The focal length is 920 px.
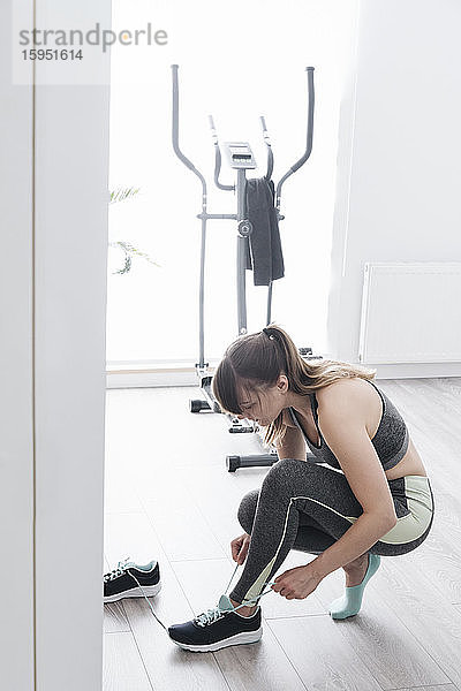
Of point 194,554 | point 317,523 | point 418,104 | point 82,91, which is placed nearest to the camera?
point 82,91

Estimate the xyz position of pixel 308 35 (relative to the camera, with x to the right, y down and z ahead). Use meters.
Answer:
(0.35, -1.40, 4.16)

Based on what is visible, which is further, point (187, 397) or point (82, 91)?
point (187, 397)

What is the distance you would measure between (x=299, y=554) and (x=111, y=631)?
67cm

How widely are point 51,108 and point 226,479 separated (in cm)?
237

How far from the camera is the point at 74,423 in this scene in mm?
1128

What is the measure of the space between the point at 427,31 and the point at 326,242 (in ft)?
3.46

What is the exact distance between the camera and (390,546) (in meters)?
2.14

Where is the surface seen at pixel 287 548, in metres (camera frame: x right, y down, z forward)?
(0.13, 0.46, 2.09)

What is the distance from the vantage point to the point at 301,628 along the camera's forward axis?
7.52 feet

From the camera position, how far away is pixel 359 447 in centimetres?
196

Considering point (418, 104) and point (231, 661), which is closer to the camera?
point (231, 661)

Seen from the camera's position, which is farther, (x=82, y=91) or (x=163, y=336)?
(x=163, y=336)

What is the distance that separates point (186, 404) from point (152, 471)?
789 mm

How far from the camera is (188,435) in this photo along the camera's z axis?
3.67m

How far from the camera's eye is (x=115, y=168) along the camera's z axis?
4109 millimetres

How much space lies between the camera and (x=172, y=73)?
3527 millimetres

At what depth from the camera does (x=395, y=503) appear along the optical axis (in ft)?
7.06

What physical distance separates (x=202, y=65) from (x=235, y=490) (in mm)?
1937

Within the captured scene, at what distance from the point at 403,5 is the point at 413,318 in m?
1.43

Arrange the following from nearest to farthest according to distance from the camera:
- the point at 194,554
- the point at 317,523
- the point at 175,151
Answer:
1. the point at 317,523
2. the point at 194,554
3. the point at 175,151

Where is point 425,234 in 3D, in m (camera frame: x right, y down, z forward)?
(0.94, -0.54, 4.45)

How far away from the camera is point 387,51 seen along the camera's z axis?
419 centimetres
